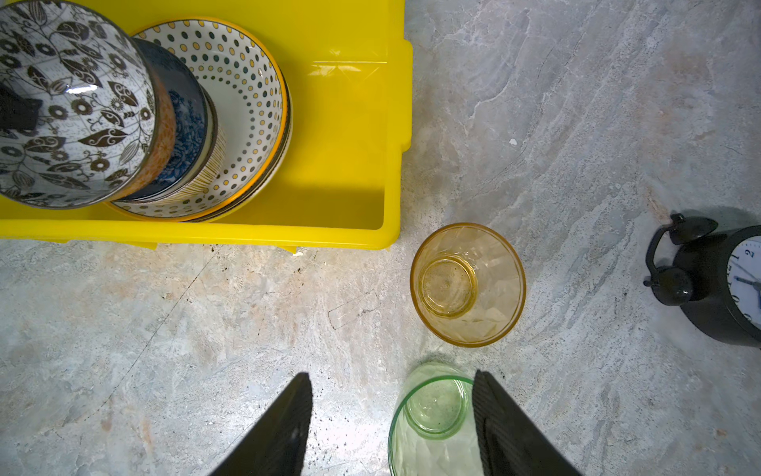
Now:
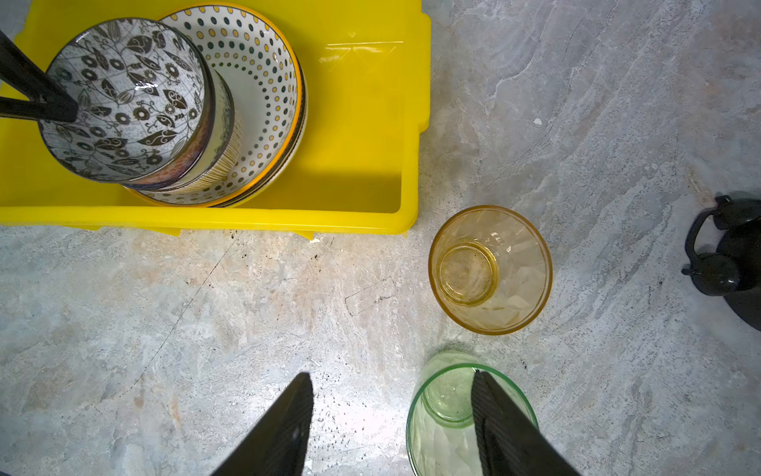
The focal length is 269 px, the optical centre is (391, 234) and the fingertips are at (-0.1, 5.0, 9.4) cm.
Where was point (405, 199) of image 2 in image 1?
[388, 215]
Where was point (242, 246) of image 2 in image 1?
[223, 259]
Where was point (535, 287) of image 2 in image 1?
[511, 300]
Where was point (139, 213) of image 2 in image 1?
[114, 227]
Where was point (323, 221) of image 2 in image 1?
[306, 236]
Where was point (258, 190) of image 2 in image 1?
[240, 204]
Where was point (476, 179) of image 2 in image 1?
[456, 195]
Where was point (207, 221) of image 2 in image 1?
[187, 236]
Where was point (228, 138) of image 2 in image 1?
[211, 150]
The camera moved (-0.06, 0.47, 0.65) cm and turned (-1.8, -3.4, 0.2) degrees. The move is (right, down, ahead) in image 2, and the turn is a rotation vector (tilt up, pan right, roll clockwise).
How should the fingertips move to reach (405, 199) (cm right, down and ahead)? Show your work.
In image 1: (388, 215)
Lens distortion: small
Corrected for the turn = (388, 215) rotated by (1.8, 3.4, -0.2) degrees = (404, 206)
Disparity in y = 206 - 199 = 7 px, too small to triangulate
Depth by eye ~ 18.9 cm
Right of the camera ~ 1.0 cm
Down from the camera ~ -2.3 cm
From the fingertips = (right, down, depth) - fingertips = (1.0, -2.3, 18.9) - (-0.1, 5.0, 9.4) = (1.1, -7.3, 9.5) cm
Between the fingers? no
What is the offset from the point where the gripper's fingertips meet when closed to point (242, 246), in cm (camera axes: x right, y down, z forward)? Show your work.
In image 1: (223, 259)
Lens distortion: small
Corrected for the turn = (223, 259) rotated by (1.8, 3.4, -0.2) degrees = (245, 250)
Disparity in y = 250 - 246 = 4 px, too small to triangulate
Depth by eye ~ 29.6 cm
Right of the camera = (x - centre x) * depth / focal length = (242 - 391) * 29.6 / 269 = -16.4 cm
Down from the camera = (y - centre y) * depth / focal length = (246 - 234) * 29.6 / 269 = 1.3 cm
From the fingertips = (right, down, depth) - fingertips = (-16.4, 1.3, 29.6) - (-0.1, 5.0, 9.4) = (-16.3, -3.7, 20.2) cm
Between the fingers? no
